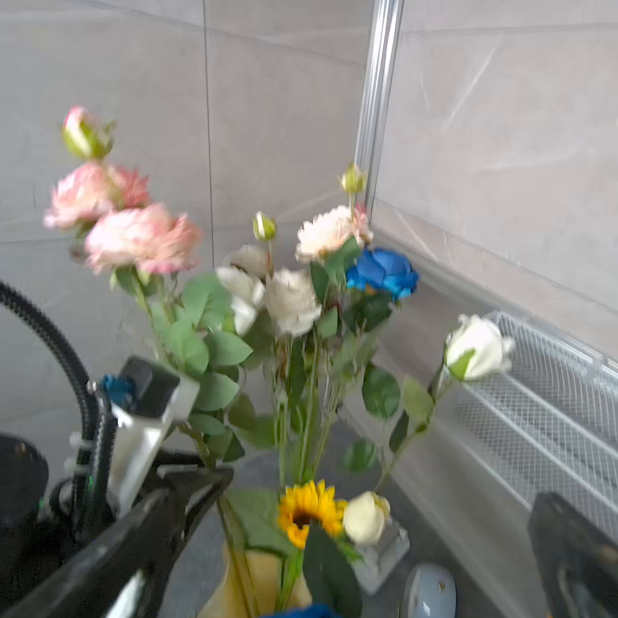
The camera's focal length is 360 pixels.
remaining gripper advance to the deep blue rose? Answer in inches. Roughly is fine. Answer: 11
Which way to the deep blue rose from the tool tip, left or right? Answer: right
